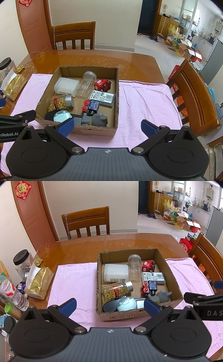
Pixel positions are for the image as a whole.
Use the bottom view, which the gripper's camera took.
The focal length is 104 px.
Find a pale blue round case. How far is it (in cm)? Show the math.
Location: (126, 304)
Edge pixels: (116, 305), (136, 301)
Apparent size = sqrt((136 - 116)^2 + (305 - 301)^2) = 20 px
Physical size ≈ 5.7 cm
Depth = focal length * physical size / apparent size = 104 * 5.7 / 20 = 29.6 cm
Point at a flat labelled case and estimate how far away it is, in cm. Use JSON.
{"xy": [153, 277], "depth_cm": 35.3}
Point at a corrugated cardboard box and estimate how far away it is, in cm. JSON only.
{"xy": [172, 277], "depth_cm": 29.9}
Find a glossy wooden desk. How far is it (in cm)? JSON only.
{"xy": [83, 247], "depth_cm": 54.7}
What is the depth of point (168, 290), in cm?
33.0
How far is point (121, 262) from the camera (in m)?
0.439
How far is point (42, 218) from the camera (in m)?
1.427
